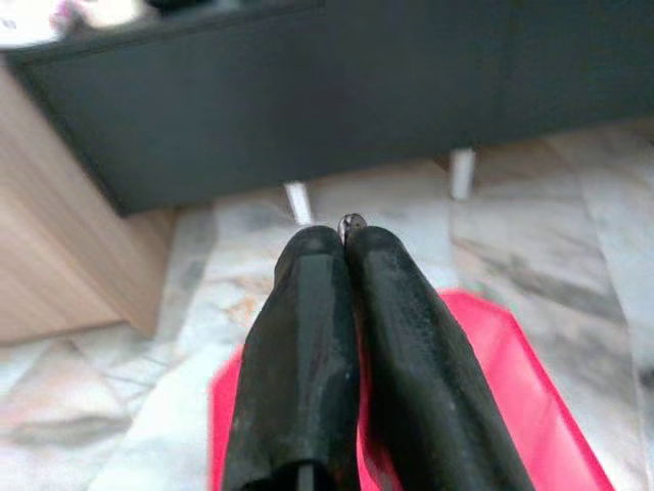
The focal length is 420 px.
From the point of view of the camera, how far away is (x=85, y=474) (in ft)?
2.382

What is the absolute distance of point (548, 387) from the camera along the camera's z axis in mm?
294

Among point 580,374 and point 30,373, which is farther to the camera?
point 30,373

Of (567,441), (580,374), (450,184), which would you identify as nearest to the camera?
(567,441)

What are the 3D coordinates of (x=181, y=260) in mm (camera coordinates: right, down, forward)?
(-355, 47, 1024)

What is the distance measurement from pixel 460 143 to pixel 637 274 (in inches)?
17.42

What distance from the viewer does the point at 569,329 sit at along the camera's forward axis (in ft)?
2.510

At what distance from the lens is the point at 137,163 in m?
0.762

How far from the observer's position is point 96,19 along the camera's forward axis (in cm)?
60.9

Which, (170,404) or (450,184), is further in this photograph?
(450,184)

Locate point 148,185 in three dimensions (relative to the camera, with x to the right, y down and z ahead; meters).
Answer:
(-0.342, -0.108, 0.801)

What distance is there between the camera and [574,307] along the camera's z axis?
0.791 metres

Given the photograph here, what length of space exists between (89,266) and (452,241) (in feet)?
2.385

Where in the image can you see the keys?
(352, 222)

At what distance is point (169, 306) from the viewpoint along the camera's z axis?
3.075ft

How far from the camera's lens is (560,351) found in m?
0.741

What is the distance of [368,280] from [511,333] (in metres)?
0.300

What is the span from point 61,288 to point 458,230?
2.657ft
